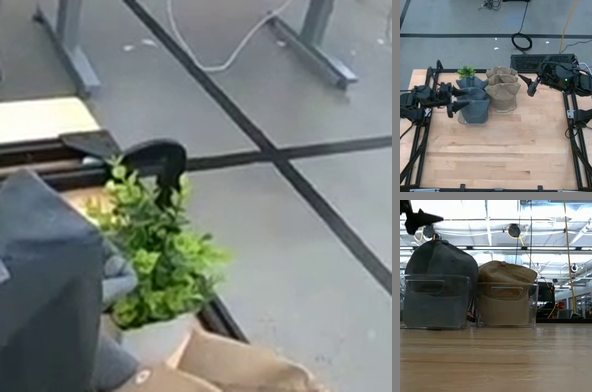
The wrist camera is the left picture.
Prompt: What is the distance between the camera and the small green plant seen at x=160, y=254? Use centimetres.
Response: 52.0 centimetres.

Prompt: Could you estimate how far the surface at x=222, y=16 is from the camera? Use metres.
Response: 3.545 metres.

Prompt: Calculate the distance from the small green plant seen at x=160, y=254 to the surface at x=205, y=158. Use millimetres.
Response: 1944 millimetres.

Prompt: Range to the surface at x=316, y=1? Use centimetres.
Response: 321.7 centimetres.

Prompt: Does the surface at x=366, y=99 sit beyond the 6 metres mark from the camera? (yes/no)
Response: No.

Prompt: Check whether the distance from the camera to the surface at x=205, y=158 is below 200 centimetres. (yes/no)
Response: No.

